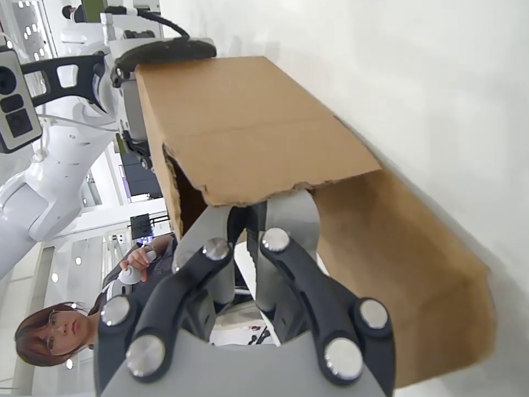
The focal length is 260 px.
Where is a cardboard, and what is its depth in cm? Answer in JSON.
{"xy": [233, 132], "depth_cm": 10.8}
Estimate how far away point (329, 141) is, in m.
0.11
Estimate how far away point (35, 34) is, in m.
5.43
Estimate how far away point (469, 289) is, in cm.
7.7
